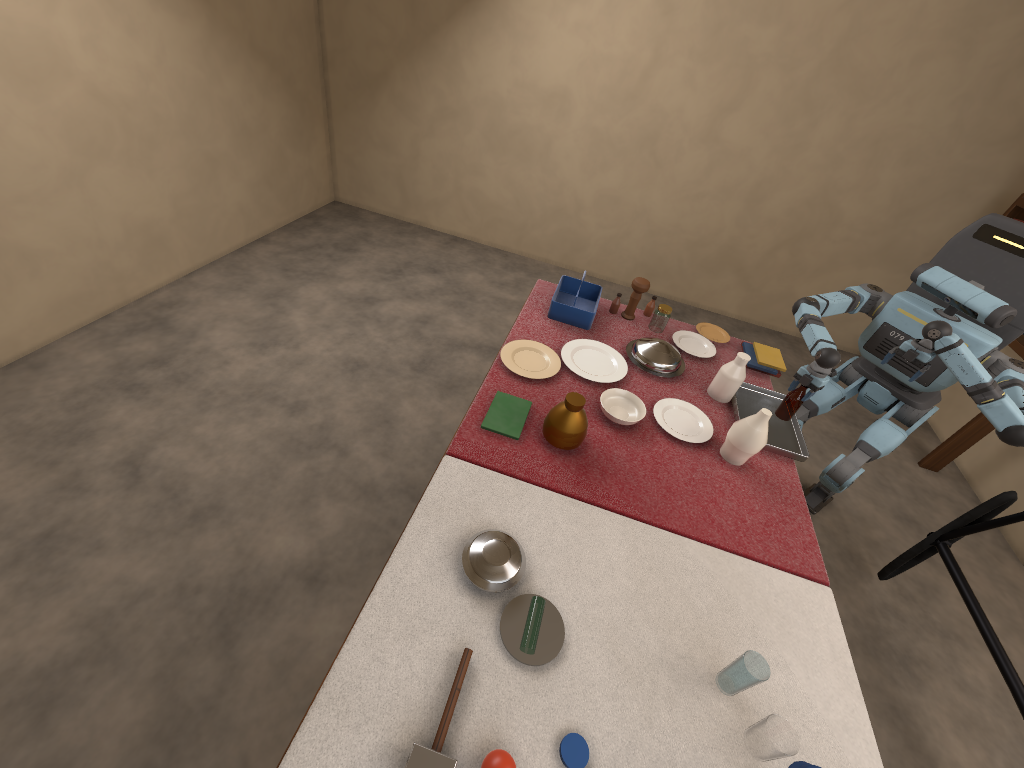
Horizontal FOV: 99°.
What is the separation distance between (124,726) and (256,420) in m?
1.300

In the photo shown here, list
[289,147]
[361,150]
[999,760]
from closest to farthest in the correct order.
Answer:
[999,760] → [289,147] → [361,150]

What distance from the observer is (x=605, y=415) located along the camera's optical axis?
5.465ft

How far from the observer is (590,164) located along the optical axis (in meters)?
3.710

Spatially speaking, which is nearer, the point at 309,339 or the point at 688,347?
the point at 688,347

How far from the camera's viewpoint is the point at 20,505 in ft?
5.908

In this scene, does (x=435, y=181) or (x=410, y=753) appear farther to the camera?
(x=435, y=181)

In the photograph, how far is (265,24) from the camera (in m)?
3.146

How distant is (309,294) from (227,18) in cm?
179.6

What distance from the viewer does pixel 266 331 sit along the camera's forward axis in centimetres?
286.0

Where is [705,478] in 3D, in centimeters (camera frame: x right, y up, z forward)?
(67.9, -33.2, 154.6)

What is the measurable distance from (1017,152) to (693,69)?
222.1 cm

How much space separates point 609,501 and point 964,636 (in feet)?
7.110

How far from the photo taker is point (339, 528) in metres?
1.966

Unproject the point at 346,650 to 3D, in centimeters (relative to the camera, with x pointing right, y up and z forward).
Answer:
(-36.6, -58.9, 97.3)

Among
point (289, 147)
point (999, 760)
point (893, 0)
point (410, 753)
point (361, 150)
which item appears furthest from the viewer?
point (361, 150)

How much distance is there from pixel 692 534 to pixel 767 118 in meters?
3.300

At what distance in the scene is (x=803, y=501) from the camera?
1.547m

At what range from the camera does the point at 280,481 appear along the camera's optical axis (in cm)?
208.6

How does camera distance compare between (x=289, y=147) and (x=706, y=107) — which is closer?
(x=706, y=107)

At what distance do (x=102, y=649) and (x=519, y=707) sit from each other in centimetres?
153.2

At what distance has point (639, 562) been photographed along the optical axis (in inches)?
49.56

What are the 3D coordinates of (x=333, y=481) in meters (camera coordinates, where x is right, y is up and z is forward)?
(-0.866, -0.473, 2.136)
